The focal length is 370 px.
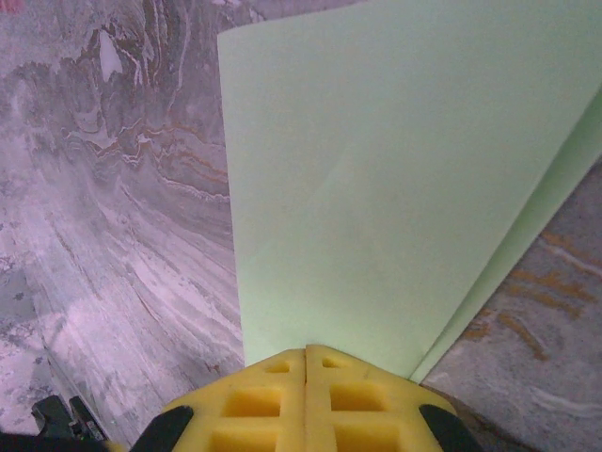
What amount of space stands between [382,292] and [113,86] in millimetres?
136

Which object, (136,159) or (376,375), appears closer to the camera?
(376,375)

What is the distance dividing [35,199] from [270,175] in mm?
345

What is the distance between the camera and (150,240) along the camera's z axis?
0.512 feet

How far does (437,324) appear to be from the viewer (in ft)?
0.22

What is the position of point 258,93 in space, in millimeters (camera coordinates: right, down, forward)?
(-10, -31, 86)

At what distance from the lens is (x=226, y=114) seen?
96 mm

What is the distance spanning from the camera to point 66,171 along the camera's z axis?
0.23 m

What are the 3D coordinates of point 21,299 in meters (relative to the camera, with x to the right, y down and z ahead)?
(-0.456, 0.119, 0.589)

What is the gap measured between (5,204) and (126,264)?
0.48 meters

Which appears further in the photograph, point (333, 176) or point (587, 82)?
point (333, 176)

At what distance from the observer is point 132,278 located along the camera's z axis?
7.32 inches

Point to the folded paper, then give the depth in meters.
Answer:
(376, 188), 0.068 meters

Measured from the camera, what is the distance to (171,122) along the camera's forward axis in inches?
4.67

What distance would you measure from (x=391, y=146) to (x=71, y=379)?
54.7 centimetres

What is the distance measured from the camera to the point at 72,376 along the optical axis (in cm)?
44.6

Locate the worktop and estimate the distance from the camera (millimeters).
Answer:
(113, 235), 192 millimeters

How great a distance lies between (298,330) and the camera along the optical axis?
0.10 metres

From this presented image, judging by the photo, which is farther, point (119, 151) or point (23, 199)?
point (23, 199)
